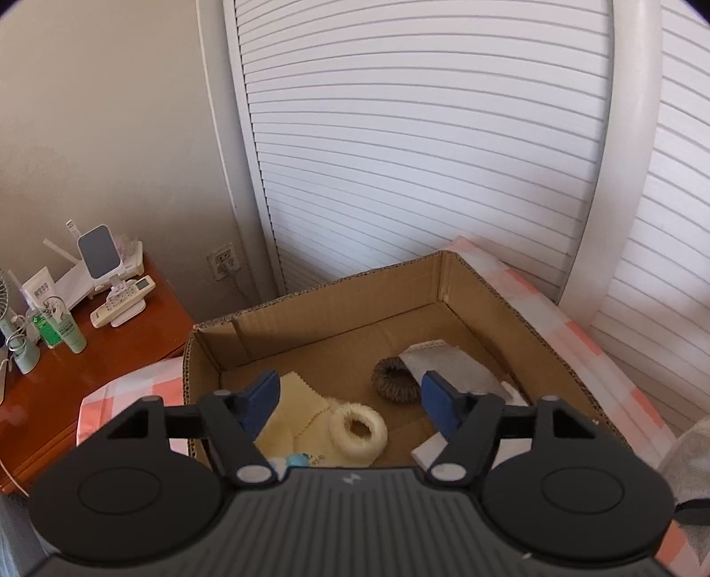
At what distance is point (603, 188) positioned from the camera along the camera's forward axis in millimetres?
240

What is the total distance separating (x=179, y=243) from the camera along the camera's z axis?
758 millimetres

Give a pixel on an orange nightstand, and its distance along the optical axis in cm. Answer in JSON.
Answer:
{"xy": [88, 354], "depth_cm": 40.4}

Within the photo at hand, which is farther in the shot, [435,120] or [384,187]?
[384,187]

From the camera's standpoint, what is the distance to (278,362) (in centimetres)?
29.7

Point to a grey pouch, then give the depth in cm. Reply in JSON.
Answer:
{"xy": [447, 363], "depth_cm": 24.1}

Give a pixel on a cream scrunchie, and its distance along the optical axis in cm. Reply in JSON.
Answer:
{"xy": [356, 429], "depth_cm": 23.9}

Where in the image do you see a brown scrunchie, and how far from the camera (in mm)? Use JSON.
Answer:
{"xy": [395, 381], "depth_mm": 254}

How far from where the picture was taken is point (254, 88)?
0.597 m

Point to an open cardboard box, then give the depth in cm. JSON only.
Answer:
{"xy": [483, 284], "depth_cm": 26.6}

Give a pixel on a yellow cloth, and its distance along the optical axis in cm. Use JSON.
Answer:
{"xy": [291, 410], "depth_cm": 24.7}

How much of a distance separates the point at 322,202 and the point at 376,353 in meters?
0.437

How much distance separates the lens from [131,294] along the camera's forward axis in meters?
0.468

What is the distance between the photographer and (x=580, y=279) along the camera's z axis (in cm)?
30.7

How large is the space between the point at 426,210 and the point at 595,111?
29.1cm

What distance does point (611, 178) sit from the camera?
0.228 meters

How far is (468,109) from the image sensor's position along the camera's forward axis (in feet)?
1.110

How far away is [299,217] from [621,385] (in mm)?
688

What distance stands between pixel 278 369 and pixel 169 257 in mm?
635

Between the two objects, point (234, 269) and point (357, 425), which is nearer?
point (357, 425)

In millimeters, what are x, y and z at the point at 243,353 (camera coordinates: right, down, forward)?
(-97, 52, 286)

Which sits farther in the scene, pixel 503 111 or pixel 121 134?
pixel 121 134

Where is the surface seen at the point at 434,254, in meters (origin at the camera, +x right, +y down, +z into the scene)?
(0.079, -0.040, 0.306)
